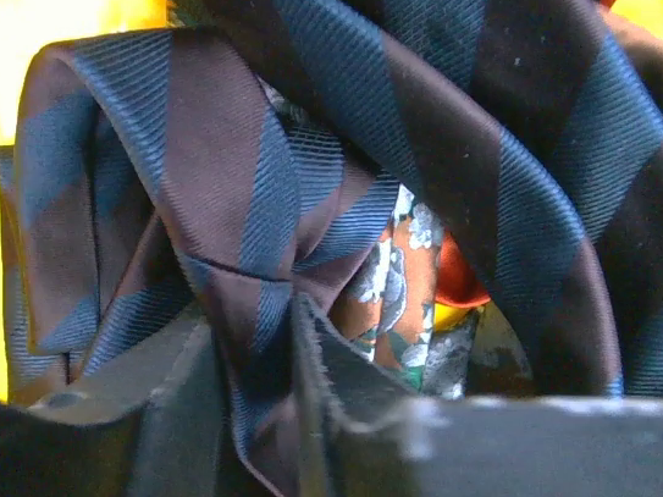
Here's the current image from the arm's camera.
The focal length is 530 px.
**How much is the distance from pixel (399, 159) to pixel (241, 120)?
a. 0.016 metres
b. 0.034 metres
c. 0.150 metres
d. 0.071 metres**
b

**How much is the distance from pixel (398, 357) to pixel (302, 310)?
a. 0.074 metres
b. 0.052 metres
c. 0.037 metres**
b

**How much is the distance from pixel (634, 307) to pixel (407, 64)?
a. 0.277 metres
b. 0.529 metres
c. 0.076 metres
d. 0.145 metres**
c

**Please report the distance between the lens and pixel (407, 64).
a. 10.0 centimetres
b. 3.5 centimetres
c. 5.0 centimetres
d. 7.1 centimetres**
a

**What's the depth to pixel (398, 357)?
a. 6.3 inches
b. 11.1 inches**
a

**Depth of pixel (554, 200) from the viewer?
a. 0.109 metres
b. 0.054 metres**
a

